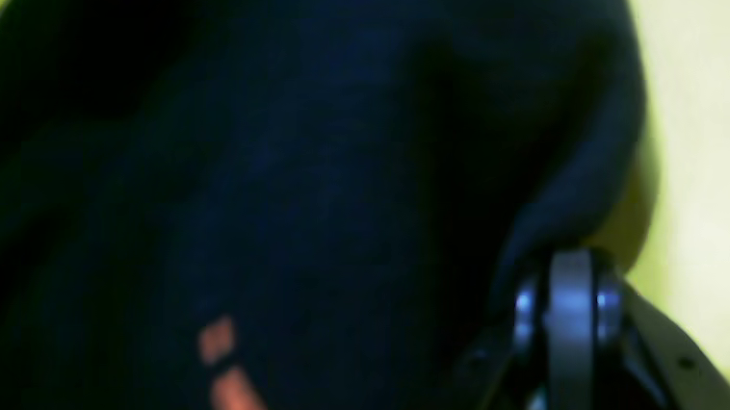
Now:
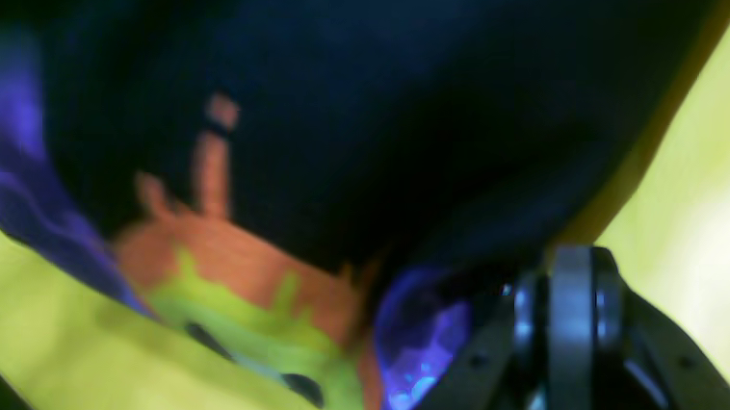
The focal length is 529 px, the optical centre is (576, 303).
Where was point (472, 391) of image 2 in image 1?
on the gripper
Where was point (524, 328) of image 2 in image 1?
on the gripper
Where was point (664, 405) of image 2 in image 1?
on the gripper
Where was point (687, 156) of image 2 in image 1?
out of view
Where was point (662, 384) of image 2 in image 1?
on the gripper
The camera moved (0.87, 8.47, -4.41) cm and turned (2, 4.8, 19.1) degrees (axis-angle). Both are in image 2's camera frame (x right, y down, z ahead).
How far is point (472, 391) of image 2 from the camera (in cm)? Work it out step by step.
In image 1: it moves with the camera, so can't triangulate
Depth ≈ 7.6 cm
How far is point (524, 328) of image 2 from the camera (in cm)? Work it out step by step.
In image 1: it moves with the camera, so can't triangulate
Depth ≈ 9.2 cm
